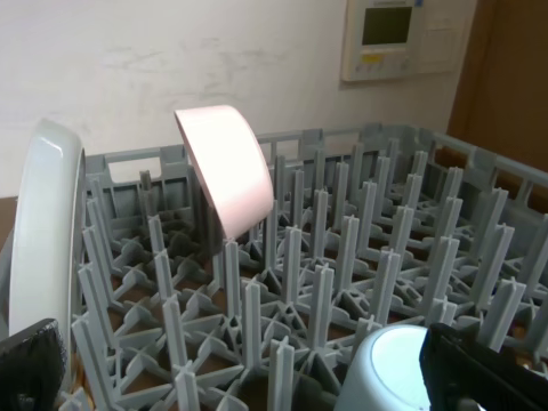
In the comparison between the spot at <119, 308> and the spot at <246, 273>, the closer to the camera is the spot at <119, 308>.
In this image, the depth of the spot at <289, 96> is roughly 62.5 centimeters.
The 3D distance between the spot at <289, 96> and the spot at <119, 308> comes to 44.1 centimeters.
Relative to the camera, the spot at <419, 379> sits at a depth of 17.2 centimeters.
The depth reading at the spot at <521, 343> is 31.8 centimeters.
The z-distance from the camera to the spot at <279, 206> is 48.9 centimeters.
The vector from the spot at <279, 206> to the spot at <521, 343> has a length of 28.1 centimeters.
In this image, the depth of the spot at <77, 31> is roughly 48.3 centimeters.
